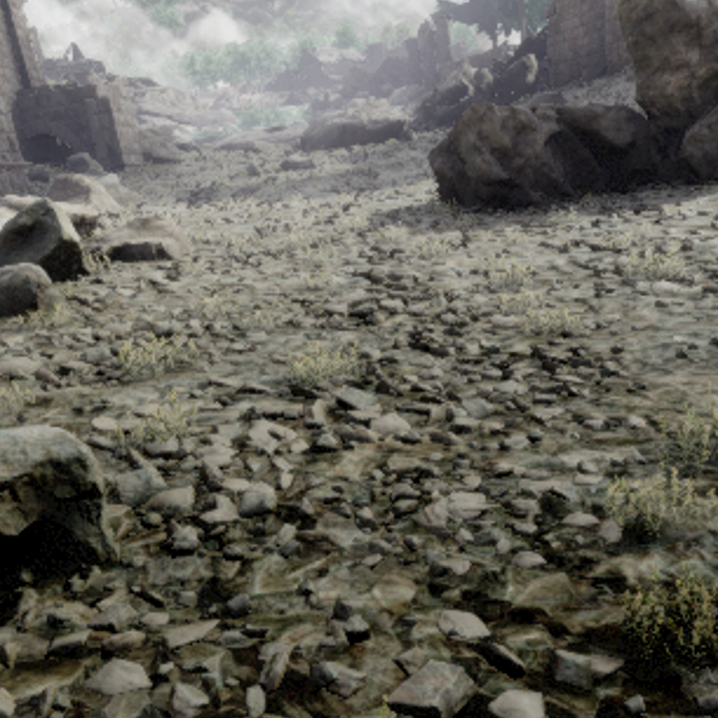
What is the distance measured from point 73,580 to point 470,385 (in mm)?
2507

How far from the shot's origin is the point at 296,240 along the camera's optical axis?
10698 millimetres

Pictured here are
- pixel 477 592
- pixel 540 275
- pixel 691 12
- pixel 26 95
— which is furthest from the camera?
pixel 26 95

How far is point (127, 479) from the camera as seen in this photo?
2972 millimetres

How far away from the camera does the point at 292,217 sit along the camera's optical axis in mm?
14585

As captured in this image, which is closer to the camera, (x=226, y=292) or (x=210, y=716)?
(x=210, y=716)

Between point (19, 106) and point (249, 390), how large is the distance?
93.8ft

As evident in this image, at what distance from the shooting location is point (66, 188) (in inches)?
642

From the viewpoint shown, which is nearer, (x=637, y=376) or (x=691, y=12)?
(x=637, y=376)

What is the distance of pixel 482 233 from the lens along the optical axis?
10.5m

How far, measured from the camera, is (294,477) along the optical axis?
309cm

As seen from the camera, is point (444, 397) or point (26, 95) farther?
point (26, 95)

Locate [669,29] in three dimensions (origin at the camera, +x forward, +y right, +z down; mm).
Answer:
(12618, 4894, -5121)

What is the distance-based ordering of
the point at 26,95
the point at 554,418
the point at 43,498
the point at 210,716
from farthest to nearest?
the point at 26,95
the point at 554,418
the point at 43,498
the point at 210,716

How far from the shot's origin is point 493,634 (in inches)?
76.8

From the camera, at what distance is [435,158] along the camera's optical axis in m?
14.6

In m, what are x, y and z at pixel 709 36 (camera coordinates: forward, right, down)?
(12.42, 5.44, -4.93)

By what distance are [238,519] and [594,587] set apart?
1262mm

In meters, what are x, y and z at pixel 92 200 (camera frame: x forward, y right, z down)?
(16.10, -5.62, -3.25)

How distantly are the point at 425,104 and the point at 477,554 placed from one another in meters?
43.7

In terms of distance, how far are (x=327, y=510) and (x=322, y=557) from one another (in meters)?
0.36

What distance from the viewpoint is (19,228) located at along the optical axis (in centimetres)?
804

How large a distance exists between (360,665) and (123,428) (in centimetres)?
229
